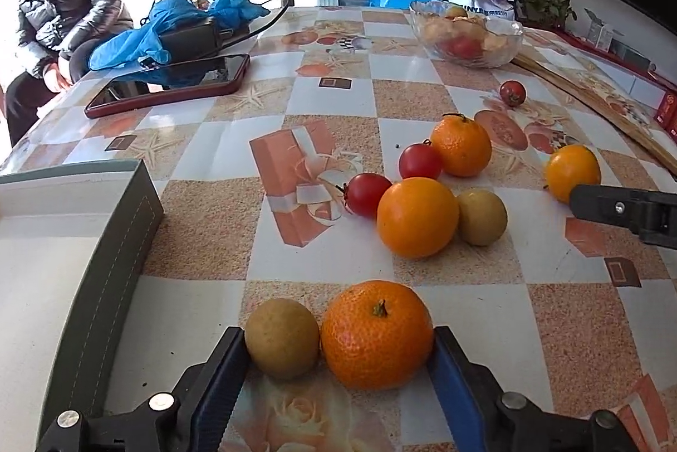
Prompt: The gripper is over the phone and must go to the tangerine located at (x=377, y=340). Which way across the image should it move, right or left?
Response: right

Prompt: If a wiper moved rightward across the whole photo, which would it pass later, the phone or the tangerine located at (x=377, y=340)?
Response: the tangerine

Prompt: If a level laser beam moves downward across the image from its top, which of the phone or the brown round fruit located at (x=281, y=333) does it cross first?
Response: the phone

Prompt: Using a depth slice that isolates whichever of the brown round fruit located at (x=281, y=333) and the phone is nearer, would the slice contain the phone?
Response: no

